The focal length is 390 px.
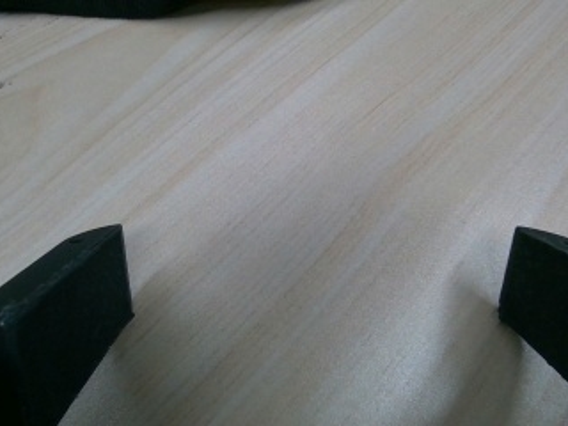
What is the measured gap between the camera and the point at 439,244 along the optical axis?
106 millimetres

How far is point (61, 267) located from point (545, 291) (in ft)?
0.295

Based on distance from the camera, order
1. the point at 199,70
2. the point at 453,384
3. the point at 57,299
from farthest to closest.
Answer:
the point at 199,70
the point at 453,384
the point at 57,299

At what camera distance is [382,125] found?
0.124 metres

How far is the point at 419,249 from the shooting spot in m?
0.105

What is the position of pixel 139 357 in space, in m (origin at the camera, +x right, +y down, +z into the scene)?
(-0.035, 0.035, 0.092)

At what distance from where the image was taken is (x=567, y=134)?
0.123m

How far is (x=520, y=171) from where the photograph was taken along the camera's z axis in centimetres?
11.7

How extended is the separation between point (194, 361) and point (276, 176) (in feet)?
0.182

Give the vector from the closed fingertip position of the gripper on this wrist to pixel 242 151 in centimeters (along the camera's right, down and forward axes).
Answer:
(-2.1, -2.6, 0.6)

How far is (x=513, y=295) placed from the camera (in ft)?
0.271

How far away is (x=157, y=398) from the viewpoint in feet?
0.289

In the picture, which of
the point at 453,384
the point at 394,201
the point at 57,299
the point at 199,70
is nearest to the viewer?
the point at 57,299

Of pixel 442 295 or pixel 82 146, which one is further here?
pixel 82 146

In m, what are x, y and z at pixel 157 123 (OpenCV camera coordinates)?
(-0.041, -0.029, 0.124)

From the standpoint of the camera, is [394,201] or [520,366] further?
[394,201]

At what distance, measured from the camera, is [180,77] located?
0.133 metres

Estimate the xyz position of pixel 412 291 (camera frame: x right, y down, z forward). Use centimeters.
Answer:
(3.3, 2.0, 10.0)

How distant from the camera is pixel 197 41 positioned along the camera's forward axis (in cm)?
14.1

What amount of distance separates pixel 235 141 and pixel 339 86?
42 mm

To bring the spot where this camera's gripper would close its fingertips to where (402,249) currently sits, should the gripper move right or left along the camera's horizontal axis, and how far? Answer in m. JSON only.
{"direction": "right", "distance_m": 0.024}

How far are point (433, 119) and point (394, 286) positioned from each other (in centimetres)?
5.9

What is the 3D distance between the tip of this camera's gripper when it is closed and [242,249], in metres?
0.022

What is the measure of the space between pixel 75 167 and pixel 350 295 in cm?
8.9

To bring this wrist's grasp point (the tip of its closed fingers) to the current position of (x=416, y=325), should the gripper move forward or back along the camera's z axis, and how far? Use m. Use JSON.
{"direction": "back", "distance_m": 0.018}

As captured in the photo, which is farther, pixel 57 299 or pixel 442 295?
pixel 442 295

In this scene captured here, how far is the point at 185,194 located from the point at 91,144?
0.120 feet
